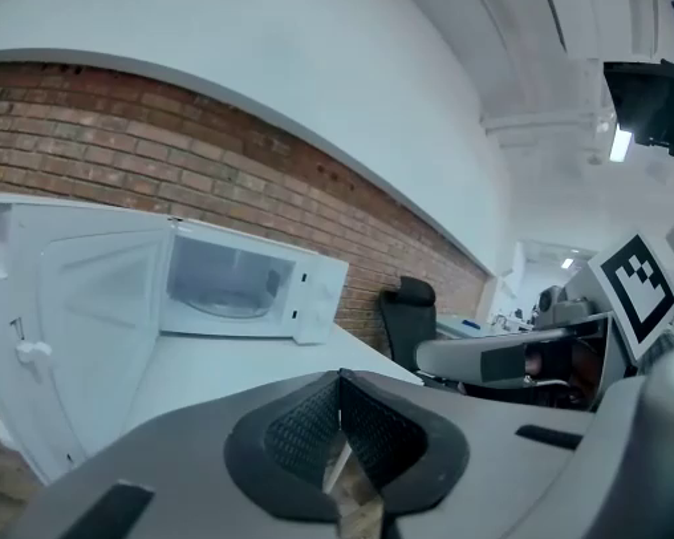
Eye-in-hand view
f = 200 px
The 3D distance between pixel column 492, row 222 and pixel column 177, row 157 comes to 280.8 centimetres.
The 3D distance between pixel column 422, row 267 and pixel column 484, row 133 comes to 165.2 centimetres.
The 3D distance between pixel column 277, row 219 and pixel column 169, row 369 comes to 62.0 centimetres.
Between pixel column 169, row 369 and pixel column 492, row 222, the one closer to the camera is pixel column 169, row 369.
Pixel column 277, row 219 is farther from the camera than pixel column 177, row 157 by 25.7 centimetres.
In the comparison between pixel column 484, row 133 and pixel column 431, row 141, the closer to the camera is pixel column 431, row 141.
